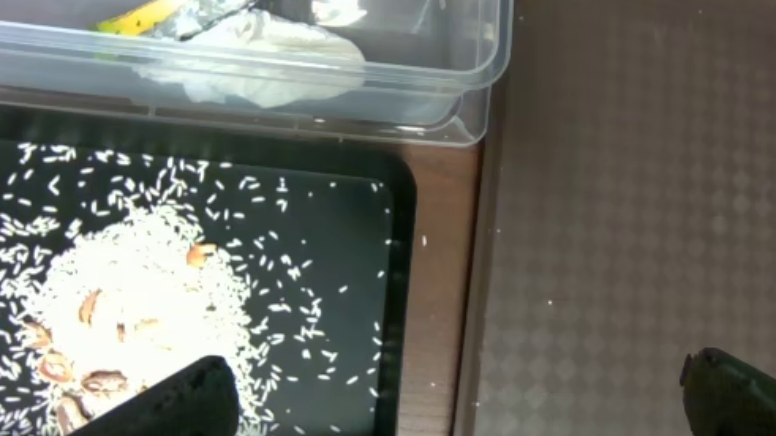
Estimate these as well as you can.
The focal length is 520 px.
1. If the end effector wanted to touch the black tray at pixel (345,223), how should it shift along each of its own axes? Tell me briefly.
You'd move 6.7 cm left, 7.9 cm down and 20.4 cm forward.
